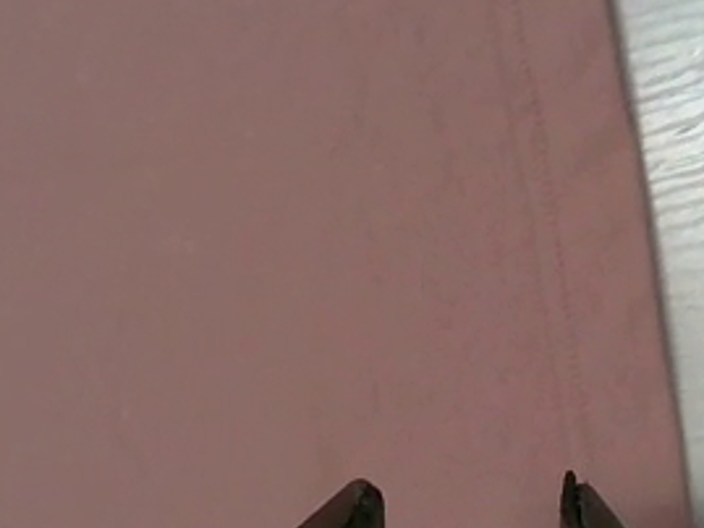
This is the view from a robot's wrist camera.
In camera coordinates, pixel [459, 105] has a depth of 22 cm.
In camera coordinates, pixel [323, 346] has a depth of 24 cm.
In camera coordinates, pixel [378, 100] has a depth of 24 cm.
In camera coordinates, pixel [383, 469] has a depth of 23 cm.
In camera coordinates, pixel [435, 385] has a depth of 23 cm.
